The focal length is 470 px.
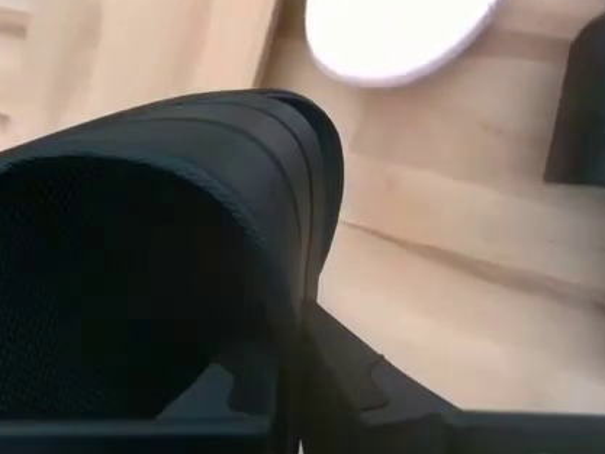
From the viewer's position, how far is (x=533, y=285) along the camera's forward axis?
31.3cm

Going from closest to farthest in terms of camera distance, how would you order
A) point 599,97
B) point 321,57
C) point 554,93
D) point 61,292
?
point 61,292 → point 599,97 → point 321,57 → point 554,93

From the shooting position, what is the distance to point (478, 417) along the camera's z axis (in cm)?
3.9

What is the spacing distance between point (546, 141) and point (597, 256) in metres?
0.075

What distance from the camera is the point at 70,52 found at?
0.333 m

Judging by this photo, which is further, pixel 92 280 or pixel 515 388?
pixel 515 388

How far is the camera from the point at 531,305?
314mm

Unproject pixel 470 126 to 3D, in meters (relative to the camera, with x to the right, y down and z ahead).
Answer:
(0.105, -0.063, 0.315)

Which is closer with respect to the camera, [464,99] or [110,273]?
[110,273]

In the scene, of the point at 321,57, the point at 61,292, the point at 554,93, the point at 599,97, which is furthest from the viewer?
the point at 554,93

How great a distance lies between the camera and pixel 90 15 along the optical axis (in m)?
0.326

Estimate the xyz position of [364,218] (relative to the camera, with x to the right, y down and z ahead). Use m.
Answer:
(0.042, -0.006, 0.334)

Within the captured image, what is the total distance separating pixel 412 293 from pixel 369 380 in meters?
0.270

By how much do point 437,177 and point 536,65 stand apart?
86 millimetres

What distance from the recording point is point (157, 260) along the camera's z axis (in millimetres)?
138

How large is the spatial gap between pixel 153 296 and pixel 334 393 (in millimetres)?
87

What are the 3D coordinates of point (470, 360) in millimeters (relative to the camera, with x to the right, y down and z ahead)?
(109, 88, 324)

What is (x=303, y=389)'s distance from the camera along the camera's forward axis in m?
0.085

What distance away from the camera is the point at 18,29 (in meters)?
0.397

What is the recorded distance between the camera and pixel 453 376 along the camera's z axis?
0.327m

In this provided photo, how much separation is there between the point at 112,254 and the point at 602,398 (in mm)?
310

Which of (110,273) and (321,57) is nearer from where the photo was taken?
(110,273)
